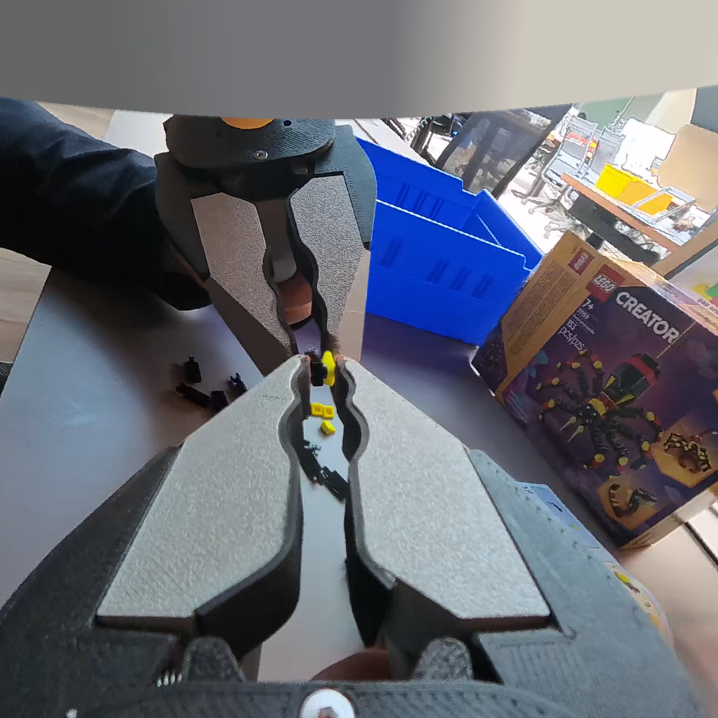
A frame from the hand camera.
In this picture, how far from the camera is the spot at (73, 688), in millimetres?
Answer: 49 mm from the camera.
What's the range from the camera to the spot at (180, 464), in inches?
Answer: About 3.4 in from the camera.
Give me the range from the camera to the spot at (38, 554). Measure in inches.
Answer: Close to 6.7 in.
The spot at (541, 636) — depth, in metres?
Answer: Maybe 0.061 m.
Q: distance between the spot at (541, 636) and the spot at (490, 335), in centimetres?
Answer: It comes to 39.2 cm.
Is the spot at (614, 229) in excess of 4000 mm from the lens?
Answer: No.
